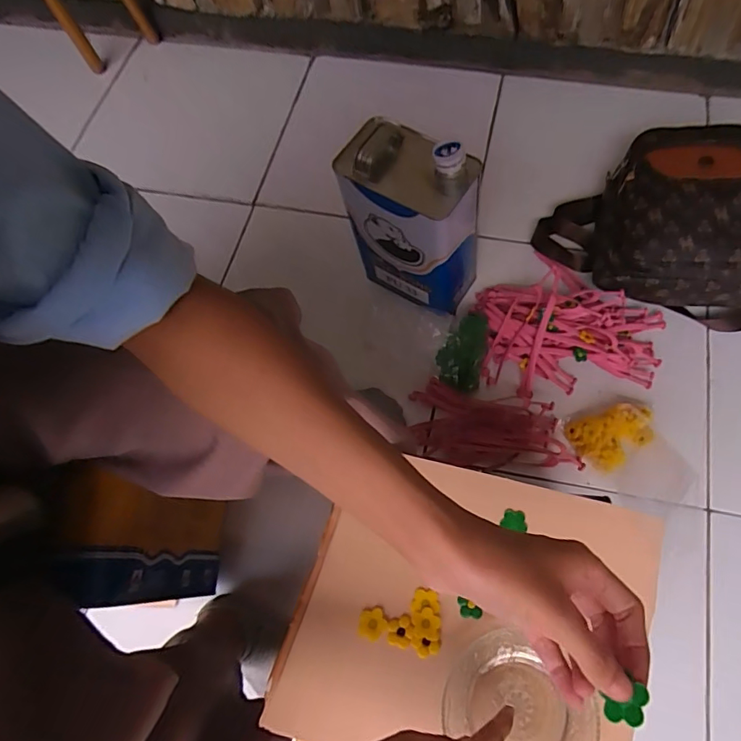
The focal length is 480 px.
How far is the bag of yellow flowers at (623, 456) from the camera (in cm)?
67.6
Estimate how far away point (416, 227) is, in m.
0.62
